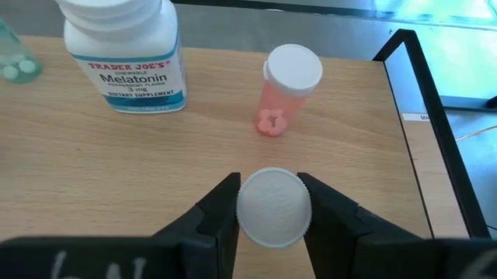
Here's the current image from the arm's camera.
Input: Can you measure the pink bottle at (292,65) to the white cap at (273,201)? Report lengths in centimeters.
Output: Straight line: 6.4 cm.
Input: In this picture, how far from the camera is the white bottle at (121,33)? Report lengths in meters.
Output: Estimated at 0.110 m.
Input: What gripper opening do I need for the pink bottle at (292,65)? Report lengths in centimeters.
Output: Approximately 2.4 cm.
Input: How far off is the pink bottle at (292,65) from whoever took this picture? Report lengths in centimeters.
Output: Maybe 11.6 cm.
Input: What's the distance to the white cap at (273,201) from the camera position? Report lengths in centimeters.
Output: It's roughly 8.9 cm from the lens.
